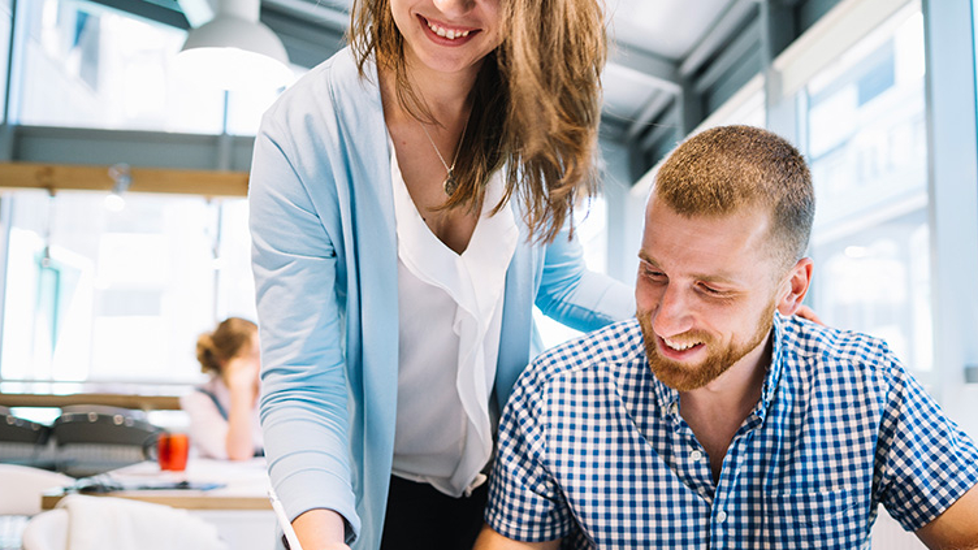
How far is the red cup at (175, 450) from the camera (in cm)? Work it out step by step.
Opposite edges: (173, 432), (173, 472)
True size ≈ 12.1 cm
Apparent size = 472 - 432 = 40 px
Focal length ≈ 960 px
Depth = focal length × true size / apparent size = 960 × 12.1 / 40 = 290.4 cm
